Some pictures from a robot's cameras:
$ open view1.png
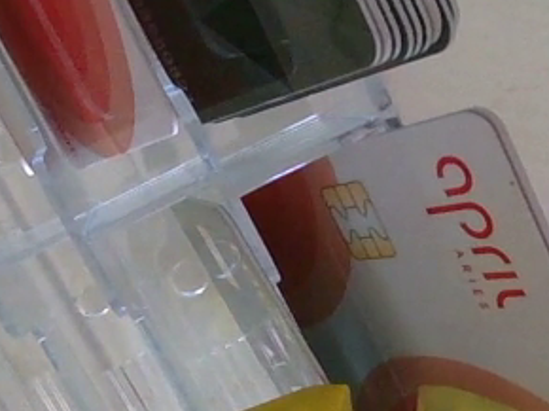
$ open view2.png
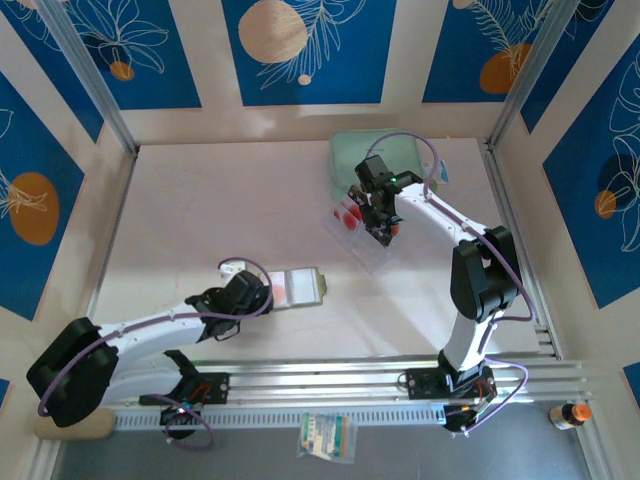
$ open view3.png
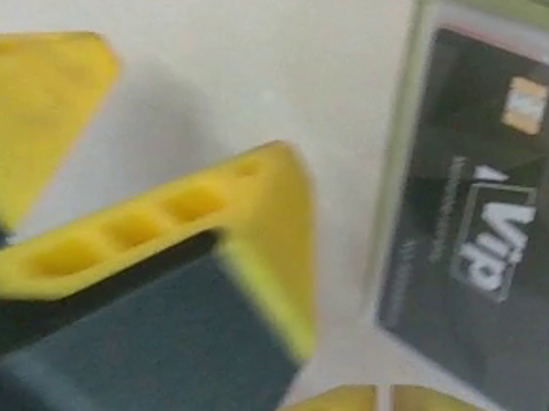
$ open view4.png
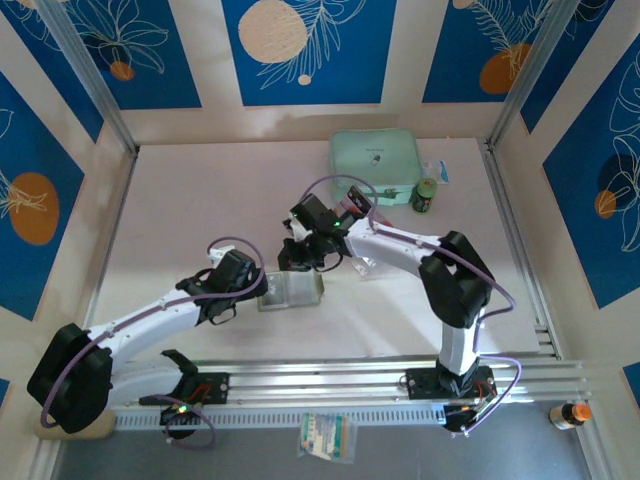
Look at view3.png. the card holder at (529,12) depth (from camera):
16 centimeters.
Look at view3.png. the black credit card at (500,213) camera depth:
17 centimeters.
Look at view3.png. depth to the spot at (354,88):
21 centimeters.
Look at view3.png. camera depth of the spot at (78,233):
13 centimeters.
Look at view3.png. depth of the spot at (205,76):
26 centimeters.
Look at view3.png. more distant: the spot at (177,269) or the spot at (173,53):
The spot at (173,53).
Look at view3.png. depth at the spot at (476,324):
18 centimeters.
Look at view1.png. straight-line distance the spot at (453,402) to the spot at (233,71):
5 centimeters.
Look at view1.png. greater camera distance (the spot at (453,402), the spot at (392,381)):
The spot at (392,381).
